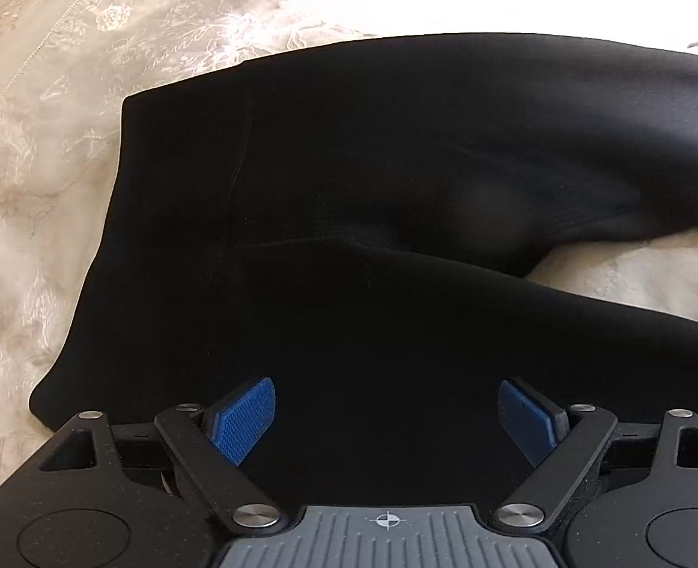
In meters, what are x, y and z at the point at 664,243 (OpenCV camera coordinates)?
(0.175, -0.023, 0.203)

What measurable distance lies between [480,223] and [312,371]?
0.11 meters

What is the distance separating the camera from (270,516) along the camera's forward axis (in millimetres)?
62

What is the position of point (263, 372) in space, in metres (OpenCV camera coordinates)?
(-0.044, 0.045, 0.221)

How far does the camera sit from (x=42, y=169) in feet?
1.12

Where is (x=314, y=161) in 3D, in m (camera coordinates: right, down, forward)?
(-0.021, -0.072, 0.259)

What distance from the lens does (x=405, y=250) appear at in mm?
219

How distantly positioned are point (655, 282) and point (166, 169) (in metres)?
0.32

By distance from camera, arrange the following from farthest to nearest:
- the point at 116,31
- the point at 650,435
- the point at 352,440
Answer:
the point at 116,31, the point at 352,440, the point at 650,435

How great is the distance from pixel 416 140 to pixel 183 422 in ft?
0.67

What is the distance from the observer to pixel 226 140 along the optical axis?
0.28 meters

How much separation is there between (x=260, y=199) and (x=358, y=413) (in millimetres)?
137

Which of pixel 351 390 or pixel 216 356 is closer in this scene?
pixel 351 390

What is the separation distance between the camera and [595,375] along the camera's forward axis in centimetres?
18.0

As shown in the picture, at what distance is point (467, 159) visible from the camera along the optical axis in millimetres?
235

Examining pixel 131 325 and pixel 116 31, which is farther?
pixel 116 31

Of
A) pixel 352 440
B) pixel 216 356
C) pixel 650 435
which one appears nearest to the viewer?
pixel 650 435

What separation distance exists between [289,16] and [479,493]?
14.69 inches

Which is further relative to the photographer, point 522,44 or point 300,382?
point 522,44

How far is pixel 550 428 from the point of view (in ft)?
0.31

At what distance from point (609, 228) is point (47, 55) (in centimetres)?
60.6

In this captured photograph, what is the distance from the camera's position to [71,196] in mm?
330

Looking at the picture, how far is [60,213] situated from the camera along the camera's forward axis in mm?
329
